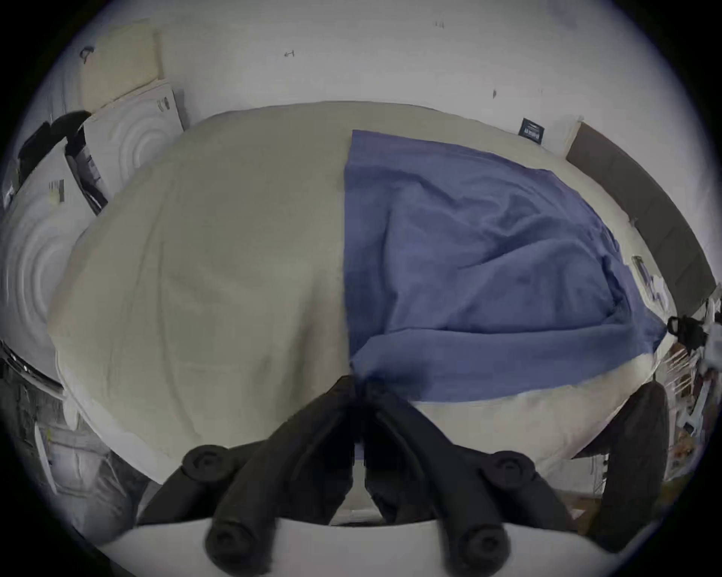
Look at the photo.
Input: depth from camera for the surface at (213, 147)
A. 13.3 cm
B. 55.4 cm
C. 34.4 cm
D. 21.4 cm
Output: C
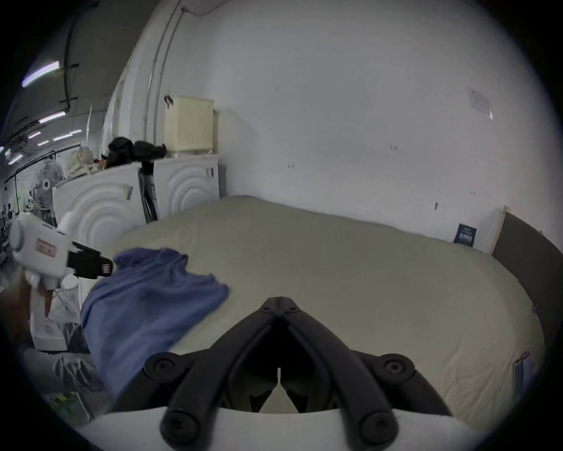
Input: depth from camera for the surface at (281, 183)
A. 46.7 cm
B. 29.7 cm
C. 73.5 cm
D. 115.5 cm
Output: D
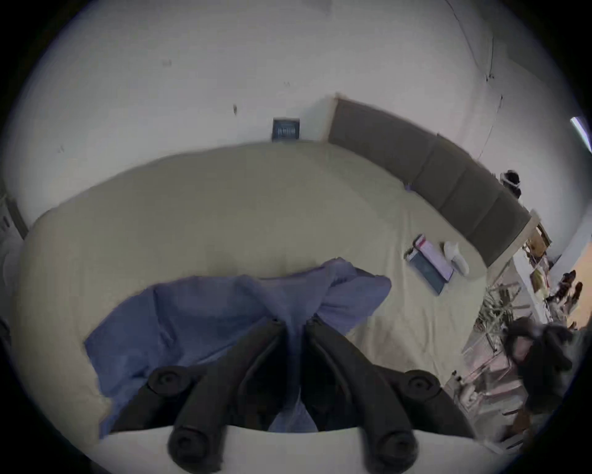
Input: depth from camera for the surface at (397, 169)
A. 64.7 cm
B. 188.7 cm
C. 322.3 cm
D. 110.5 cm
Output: A
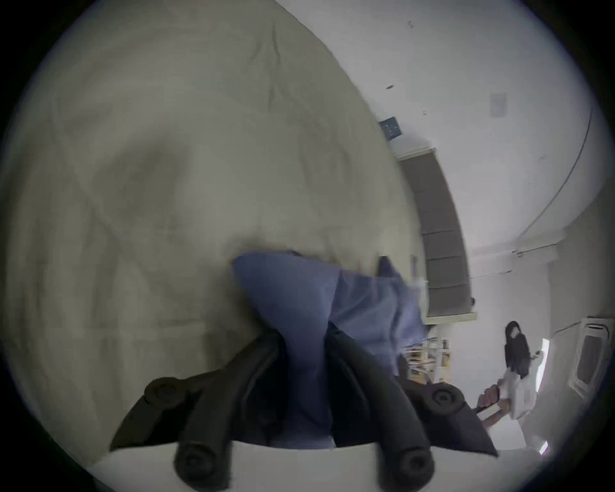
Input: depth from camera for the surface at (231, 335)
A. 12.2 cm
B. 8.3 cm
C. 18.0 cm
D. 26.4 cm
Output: B
